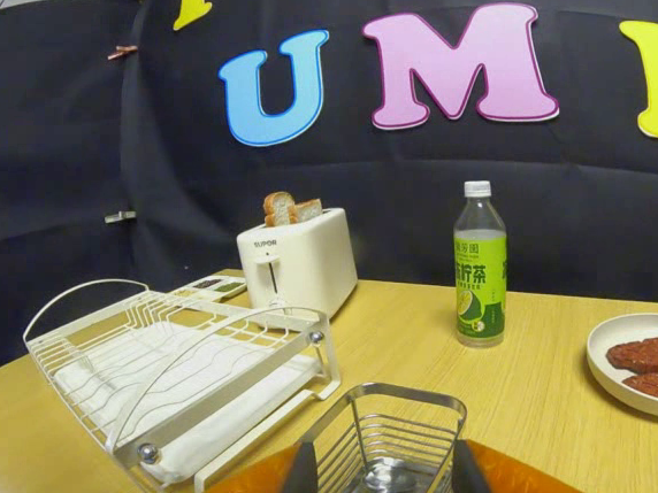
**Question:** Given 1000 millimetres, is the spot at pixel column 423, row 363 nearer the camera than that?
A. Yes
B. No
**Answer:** A

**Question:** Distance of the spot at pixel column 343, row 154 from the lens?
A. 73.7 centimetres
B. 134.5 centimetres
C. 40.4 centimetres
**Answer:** A

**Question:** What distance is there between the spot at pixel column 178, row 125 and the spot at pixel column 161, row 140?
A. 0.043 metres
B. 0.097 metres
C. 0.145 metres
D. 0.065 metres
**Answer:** B

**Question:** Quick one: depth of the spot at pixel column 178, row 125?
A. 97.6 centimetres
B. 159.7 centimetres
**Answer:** A

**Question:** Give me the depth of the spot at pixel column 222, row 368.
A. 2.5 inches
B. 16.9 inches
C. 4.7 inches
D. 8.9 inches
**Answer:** B

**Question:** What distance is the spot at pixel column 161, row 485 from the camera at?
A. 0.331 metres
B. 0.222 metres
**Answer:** B

